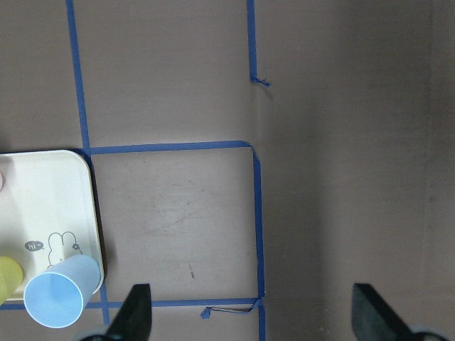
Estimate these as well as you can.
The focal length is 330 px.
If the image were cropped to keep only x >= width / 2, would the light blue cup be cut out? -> yes
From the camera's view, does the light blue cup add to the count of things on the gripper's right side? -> no
